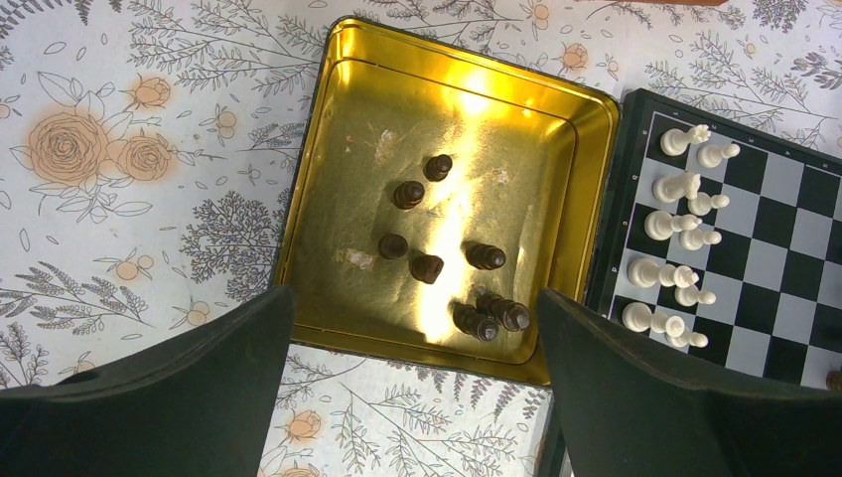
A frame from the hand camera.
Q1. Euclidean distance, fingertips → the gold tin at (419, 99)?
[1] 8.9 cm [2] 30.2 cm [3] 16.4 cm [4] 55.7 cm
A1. [3] 16.4 cm

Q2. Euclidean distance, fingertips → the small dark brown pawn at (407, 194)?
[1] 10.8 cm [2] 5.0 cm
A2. [1] 10.8 cm

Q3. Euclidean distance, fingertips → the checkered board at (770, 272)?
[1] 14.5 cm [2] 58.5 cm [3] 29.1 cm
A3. [3] 29.1 cm

